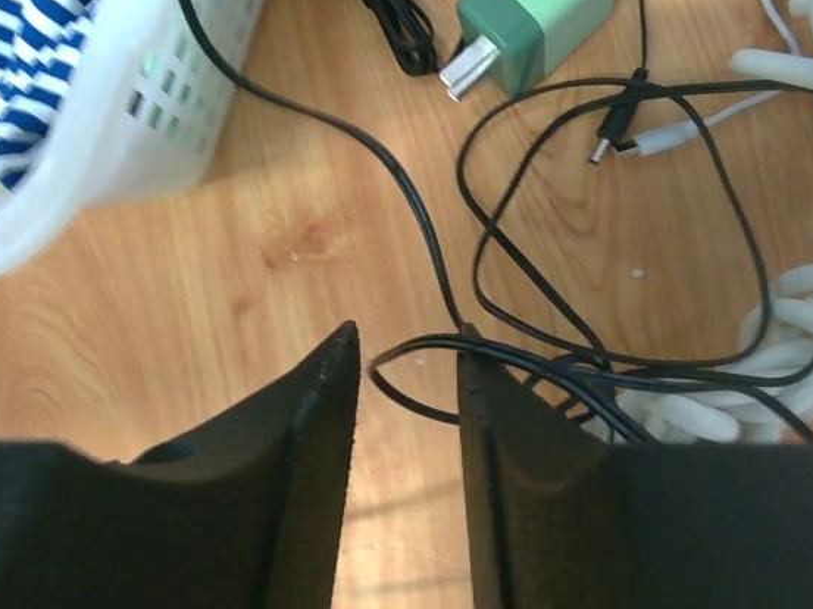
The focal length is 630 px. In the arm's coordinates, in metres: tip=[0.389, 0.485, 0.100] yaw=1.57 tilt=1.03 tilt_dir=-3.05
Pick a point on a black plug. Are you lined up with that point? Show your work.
Black plug: at (618, 119)
Spot straight below the gripper: (448, 341)
Gap right in the picture ≈ 0.059 m
Gap up in the picture ≈ 0.071 m
Picture right, in the arm's axes = (cos(yaw), sin(yaw)) = (cos(1.57), sin(1.57)) = (0.001, 1.000)
Picture up, in the arm's axes = (-sin(yaw), cos(yaw)) = (-1.000, 0.001)
Move = gap right × picture right + gap up × picture up = 0.059 × (0.001, 1.000) + 0.071 × (-1.000, 0.001) = (-0.071, 0.059) m
New position = tip + move = (0.389, 0.485) + (-0.071, 0.059) = (0.318, 0.544) m
Distance to move = √((-0.071)² + 0.059²) = 0.092 m
Lined up (within 0.02 m)? 0.092 ≥ 0.02, so no
